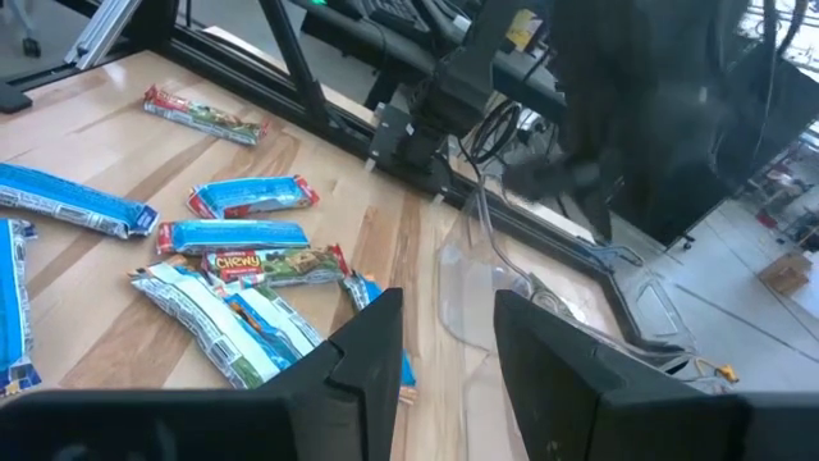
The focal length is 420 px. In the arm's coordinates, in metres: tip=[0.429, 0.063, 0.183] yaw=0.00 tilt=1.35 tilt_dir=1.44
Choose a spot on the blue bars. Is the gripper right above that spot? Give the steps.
Blue bars: pixel (237, 237)
Going straight down, the gripper lands: below the picture
Offset right in the picture ≈ -0.071 m
Offset up in the picture ≈ 0.193 m
Picture right, in the arm's axes = (cos(yaw), sin(yaw)) = (cos(0.00), sin(0.00)) = (1.000, 0.000)
Picture up, in the arm's axes = (-sin(yaw), cos(yaw)) = (0.000, 1.000)
Move = offset right × picture right + offset up × picture up = -0.071 × (1.000, 0.000) + 0.193 × (0.000, 1.000) = (-0.071, 0.193) m
Target = tip + move = (0.429, 0.063) + (-0.071, 0.193) = (0.358, 0.256) m
Distance to move = √((-0.071)² + 0.193²) = 0.206 m
Lined up (within 0.02 m)? 0.206 ≥ 0.02, so no
